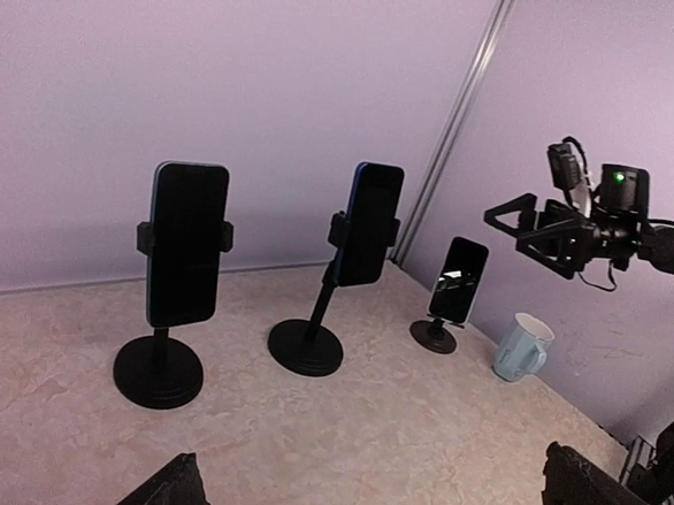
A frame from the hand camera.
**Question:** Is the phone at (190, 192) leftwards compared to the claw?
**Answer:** yes

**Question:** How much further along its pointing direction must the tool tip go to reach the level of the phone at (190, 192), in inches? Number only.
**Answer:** 9.7

